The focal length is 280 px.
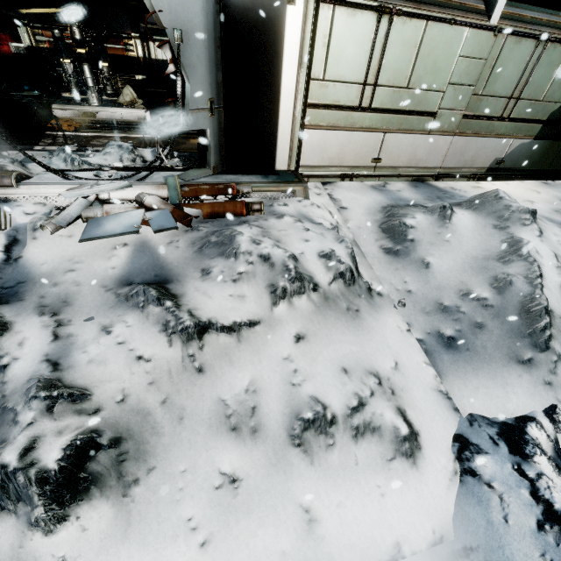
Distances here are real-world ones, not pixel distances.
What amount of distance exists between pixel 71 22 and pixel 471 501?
13916 mm

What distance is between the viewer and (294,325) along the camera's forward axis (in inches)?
125

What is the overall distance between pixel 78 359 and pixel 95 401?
0.41 meters

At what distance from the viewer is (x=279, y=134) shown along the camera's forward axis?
554 centimetres

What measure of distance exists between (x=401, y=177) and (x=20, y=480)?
7.65 m

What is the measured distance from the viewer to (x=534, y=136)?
694 centimetres

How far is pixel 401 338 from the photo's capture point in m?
3.69

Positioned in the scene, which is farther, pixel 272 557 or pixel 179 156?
pixel 179 156

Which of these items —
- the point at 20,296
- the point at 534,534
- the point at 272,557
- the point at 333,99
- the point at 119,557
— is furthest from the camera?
the point at 333,99

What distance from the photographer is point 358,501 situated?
2.46 m

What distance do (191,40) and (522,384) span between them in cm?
631

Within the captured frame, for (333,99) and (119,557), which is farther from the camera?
(333,99)

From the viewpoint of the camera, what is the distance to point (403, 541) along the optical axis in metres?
2.38

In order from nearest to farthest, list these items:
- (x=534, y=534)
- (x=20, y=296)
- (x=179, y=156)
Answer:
(x=534, y=534) < (x=20, y=296) < (x=179, y=156)

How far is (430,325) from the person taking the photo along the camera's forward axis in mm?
3896

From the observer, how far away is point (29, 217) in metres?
4.12

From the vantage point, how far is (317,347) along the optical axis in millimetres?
3129

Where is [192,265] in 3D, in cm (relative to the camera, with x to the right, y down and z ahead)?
(-111, -19, 354)

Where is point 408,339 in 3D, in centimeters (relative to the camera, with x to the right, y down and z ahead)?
(170, 79, 373)

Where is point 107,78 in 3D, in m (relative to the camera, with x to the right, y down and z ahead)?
(-5.82, -6.79, 9.42)

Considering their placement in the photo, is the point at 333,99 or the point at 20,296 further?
the point at 333,99

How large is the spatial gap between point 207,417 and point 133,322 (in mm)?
1136

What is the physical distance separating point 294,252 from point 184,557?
9.67 ft
